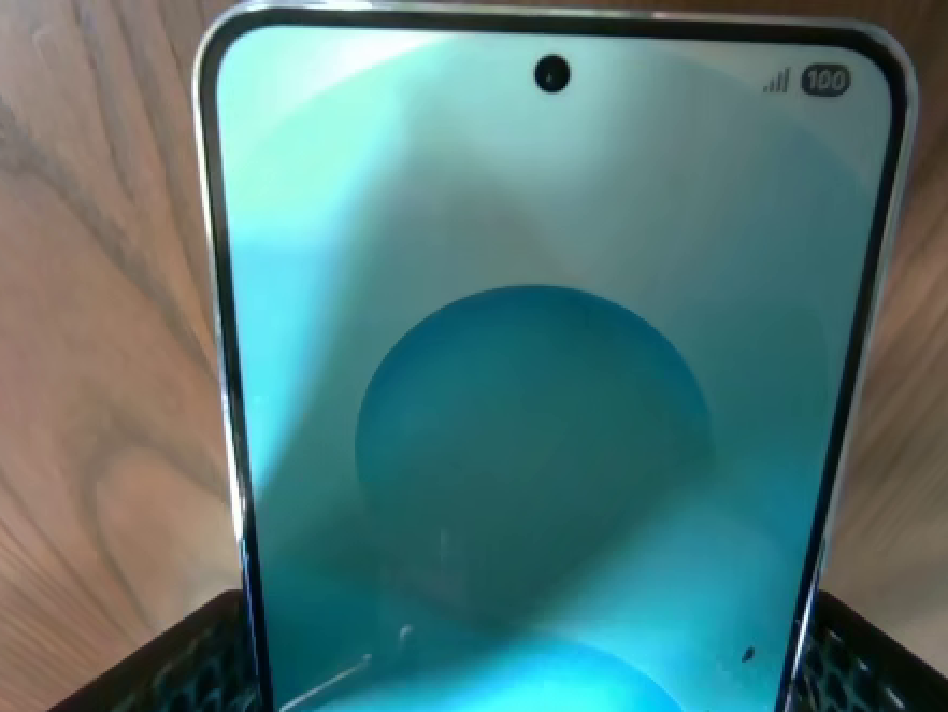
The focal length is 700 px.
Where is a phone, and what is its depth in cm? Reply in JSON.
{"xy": [555, 205], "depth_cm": 7.1}
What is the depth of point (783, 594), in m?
0.084
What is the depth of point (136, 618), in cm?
30.2
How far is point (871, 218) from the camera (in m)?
0.070
